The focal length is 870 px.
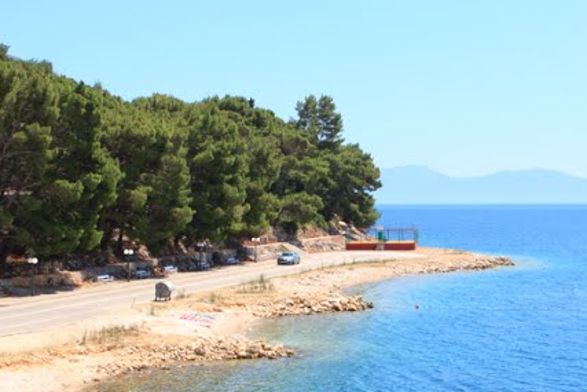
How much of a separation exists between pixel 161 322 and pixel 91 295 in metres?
13.6

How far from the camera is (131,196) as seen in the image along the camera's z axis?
238 feet

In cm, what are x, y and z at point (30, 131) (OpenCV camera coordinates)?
(-1840, -449, 6250)

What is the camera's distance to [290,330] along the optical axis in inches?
2376

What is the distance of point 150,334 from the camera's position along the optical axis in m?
51.3

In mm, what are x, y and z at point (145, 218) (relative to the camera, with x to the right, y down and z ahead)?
(-12613, 1945, 75198)

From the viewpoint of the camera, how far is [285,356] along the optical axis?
50339 mm

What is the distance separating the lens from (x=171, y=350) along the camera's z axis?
162 feet

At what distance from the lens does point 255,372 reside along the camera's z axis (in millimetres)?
46259

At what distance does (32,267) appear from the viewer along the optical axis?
71.0 metres

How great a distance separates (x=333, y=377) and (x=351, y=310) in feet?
85.2

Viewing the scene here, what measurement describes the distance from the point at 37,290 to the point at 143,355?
72.7ft

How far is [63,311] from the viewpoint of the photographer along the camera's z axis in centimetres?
5761

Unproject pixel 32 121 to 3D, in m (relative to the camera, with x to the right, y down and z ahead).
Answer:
(-19.10, -5.39, 65.25)

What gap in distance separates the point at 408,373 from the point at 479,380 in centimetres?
385

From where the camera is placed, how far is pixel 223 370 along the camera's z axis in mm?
46445

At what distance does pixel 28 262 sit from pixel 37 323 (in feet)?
71.0

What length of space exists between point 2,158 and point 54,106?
5.33m
